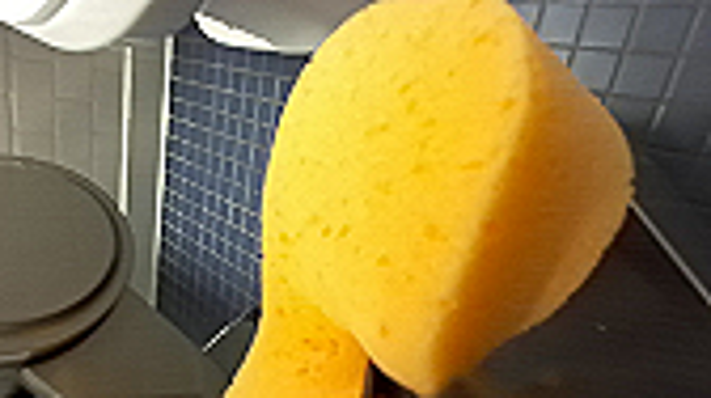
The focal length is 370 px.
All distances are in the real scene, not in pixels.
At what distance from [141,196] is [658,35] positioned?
1.180 m

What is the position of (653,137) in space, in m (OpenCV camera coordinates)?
(0.366, -0.077, 0.435)

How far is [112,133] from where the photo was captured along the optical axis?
38.52 inches

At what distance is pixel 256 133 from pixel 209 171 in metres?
0.206

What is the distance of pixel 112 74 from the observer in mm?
934

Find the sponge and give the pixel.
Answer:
[425, 192]

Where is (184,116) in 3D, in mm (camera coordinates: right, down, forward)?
(-444, -237, 1015)

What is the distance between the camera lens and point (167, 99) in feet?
3.432

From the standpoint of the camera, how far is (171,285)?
3.754ft

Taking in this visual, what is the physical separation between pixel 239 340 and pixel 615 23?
0.632m

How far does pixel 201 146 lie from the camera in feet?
3.218

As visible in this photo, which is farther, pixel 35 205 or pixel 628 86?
pixel 628 86

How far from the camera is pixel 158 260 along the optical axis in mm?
1173

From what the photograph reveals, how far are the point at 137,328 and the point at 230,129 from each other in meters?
0.714

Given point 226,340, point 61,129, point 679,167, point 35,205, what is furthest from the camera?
point 61,129

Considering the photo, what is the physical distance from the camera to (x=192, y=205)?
1.029 meters

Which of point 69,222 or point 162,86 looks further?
point 162,86

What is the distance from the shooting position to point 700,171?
1.358 feet
